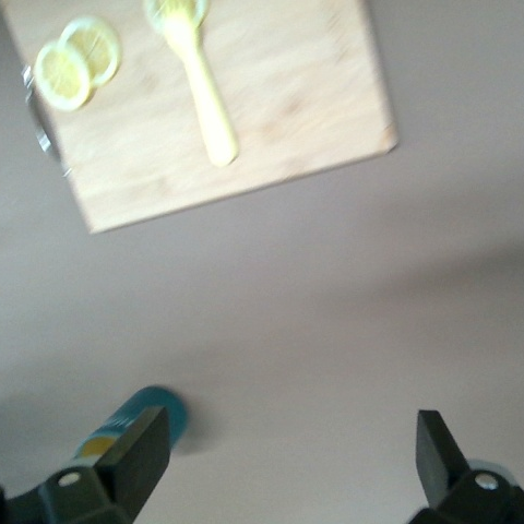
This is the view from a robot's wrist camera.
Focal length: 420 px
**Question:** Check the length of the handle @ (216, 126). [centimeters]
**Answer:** My estimate is 11.1 cm.

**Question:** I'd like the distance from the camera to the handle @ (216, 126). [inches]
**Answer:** Looks like 16.3 in.

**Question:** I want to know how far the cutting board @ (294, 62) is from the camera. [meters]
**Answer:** Roughly 0.393 m from the viewpoint.

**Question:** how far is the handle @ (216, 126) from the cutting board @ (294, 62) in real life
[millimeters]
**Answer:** 96 mm

